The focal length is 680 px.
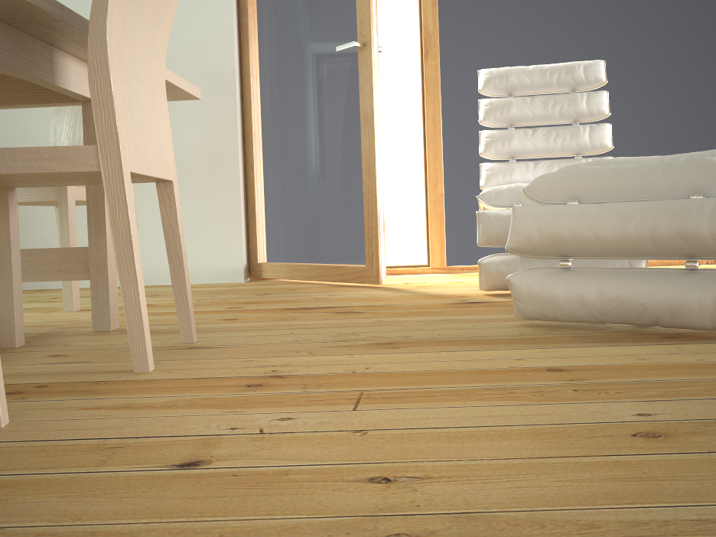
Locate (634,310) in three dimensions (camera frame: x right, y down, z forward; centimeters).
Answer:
(61, 9, 150)

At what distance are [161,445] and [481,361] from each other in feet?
2.12

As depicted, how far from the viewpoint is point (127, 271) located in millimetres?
1303

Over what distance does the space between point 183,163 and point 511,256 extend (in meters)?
1.76

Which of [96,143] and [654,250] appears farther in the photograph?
[96,143]

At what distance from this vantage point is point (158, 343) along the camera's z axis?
5.42 feet

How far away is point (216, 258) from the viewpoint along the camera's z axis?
3.37 meters

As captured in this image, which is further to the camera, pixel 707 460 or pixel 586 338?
pixel 586 338

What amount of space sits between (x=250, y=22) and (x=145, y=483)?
3.01 m

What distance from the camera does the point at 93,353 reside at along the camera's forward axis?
1.54 meters

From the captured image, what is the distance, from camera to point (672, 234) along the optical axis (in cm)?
143

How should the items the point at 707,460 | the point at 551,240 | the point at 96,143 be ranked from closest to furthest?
the point at 707,460, the point at 551,240, the point at 96,143

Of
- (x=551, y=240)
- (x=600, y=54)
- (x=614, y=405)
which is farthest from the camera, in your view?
(x=600, y=54)

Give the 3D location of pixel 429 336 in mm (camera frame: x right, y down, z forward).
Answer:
(167, 160, 1591)

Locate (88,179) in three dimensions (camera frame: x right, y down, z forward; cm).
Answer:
(-59, -19, 148)

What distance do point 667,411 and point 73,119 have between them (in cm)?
258

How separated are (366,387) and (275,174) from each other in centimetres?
230

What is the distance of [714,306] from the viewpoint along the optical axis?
1.40 metres

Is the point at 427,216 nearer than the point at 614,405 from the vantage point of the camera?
No

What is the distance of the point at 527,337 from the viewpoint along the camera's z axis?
1.53m

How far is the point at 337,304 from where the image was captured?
2312mm

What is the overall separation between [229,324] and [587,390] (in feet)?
3.68

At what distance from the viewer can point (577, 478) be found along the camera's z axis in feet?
2.31
